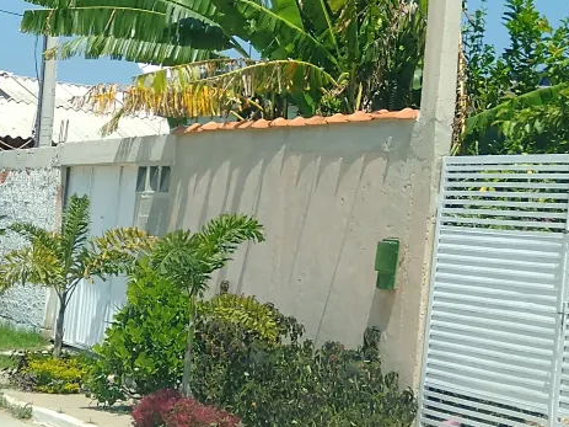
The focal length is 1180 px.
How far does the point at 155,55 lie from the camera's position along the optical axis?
14.1 metres

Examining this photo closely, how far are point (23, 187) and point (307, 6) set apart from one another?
21.8ft

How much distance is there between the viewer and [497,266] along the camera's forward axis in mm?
9573

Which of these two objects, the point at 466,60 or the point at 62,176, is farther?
the point at 62,176

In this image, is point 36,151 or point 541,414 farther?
point 36,151

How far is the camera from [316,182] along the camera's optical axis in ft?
38.5

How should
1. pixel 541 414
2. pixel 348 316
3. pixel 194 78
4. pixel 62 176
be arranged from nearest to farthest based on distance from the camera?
pixel 541 414, pixel 348 316, pixel 194 78, pixel 62 176

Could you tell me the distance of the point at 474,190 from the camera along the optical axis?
32.6ft

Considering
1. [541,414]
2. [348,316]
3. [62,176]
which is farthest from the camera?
[62,176]

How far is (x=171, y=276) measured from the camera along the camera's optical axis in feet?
35.7

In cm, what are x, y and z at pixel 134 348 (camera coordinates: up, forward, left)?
(-130, 1133, 144)

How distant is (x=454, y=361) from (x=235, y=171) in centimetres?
415

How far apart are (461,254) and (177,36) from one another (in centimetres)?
557

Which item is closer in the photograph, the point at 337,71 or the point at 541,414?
the point at 541,414

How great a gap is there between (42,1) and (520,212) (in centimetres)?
714

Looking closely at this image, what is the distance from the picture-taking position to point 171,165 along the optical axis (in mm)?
14376

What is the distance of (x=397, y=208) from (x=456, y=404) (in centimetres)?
176

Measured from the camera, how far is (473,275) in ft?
32.2

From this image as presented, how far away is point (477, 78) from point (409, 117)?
3.88 meters

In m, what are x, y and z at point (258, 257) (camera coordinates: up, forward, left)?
(-0.47, 12.57, 0.28)

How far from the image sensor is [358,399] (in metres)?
10.2

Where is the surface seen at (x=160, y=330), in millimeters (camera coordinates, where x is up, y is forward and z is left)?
(-1109, 11193, 1179)

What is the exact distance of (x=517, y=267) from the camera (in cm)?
936
